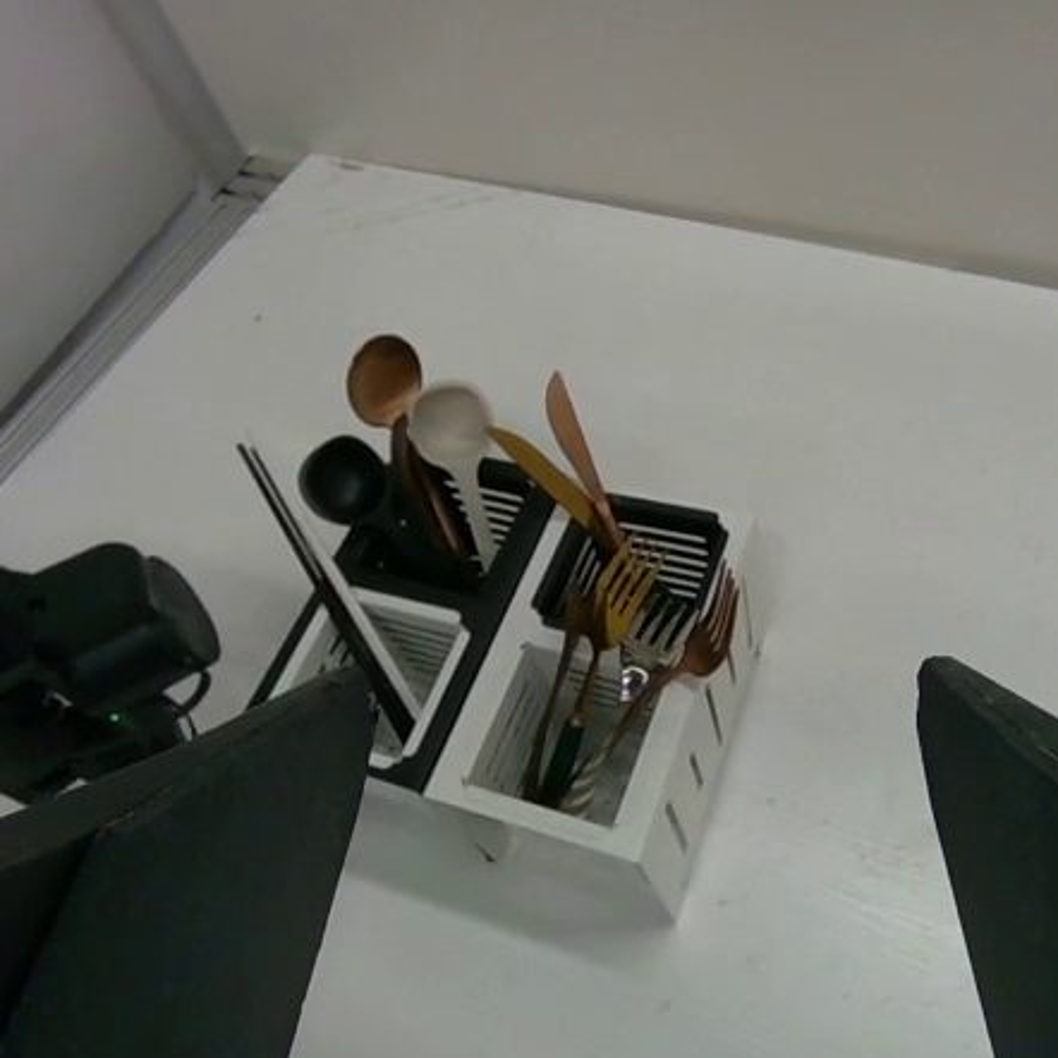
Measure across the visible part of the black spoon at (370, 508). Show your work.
Actual size ~ 8.6 cm
Edge pixels: (312, 450), (428, 565)
Size in the image = sqrt((428 - 312)**2 + (565 - 450)**2) = 163 px
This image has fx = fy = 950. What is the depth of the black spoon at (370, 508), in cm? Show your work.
Depth = focal length * actual size / size in the image = 950 * 8.6 / 163 = 50.1 cm
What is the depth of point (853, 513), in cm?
63.9
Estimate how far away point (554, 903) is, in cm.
52.5
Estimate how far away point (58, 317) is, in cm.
90.0
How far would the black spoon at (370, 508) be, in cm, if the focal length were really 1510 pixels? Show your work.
Depth = focal length * actual size / size in the image = 1510 * 8.6 / 163 = 79.7 cm
